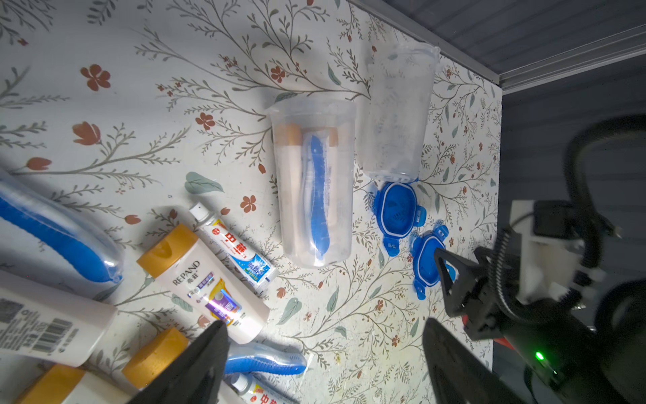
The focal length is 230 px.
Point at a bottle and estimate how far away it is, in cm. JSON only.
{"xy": [180, 261], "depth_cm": 18.0}
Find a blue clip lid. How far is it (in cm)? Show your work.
Location: (425, 244)
Edges: (418, 298), (431, 233)
Span in pixels = sqrt((431 - 418)^2 + (298 - 233)^2) = 66 px
Actual span ≈ 10.9 cm
Distance from the camera = focal length * actual span / span in pixels = 230 * 10.9 / 66 = 38.0 cm
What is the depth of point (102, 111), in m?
0.169
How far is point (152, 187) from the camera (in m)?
0.188
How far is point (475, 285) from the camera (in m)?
0.218
